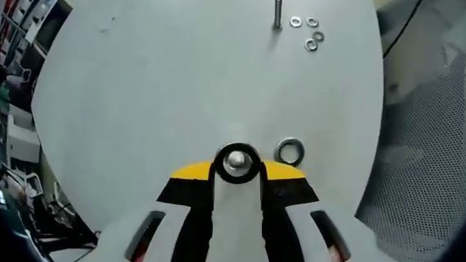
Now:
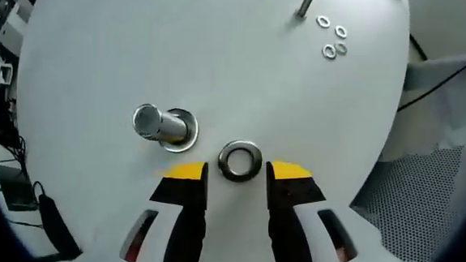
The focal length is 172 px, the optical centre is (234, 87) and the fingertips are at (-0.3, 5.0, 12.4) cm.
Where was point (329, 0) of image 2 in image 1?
out of view
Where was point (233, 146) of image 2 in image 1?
[282, 143]
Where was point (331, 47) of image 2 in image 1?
[311, 40]
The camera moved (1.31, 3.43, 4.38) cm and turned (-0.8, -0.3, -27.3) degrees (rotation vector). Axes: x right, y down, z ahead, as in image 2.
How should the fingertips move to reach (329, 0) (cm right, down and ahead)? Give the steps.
Same point in image 1: out of view, so can't triangulate
Depth by eye: about 20.8 cm
Right of the camera: about 14.3 cm
Down from the camera: about -13.1 cm
Offset = (right, down, depth) - fingertips = (14.3, -13.1, 20.8) - (-0.3, 5.0, 12.4) = (14.6, -18.1, 8.4) cm
Would closing now pinch that exact spot? no
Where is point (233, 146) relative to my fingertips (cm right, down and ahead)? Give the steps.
Same point in image 1: (282, 143)
Lens distortion: too large to triangulate
Depth by eye: about 13.6 cm
Right of the camera: about -0.2 cm
Down from the camera: about 4.9 cm
Offset = (right, down, depth) - fingertips = (-0.2, 4.9, 13.6) - (-0.3, 5.0, 12.4) = (0.1, -0.1, 1.2) cm
Would closing now pinch that exact spot? maybe
